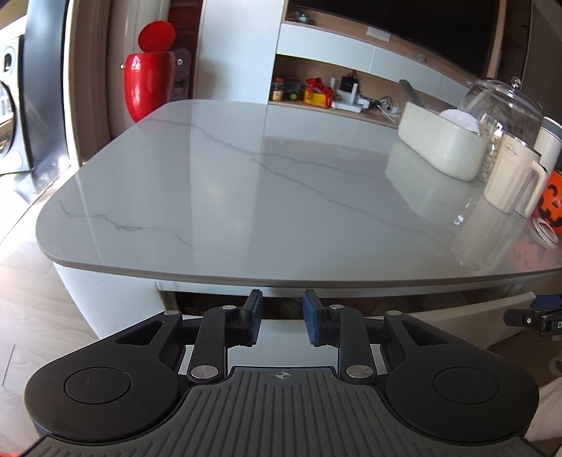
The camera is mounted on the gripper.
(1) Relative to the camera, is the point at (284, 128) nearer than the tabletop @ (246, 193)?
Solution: No
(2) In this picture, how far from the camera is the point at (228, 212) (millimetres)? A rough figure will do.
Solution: 221mm
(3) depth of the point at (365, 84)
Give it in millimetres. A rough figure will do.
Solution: 1470mm
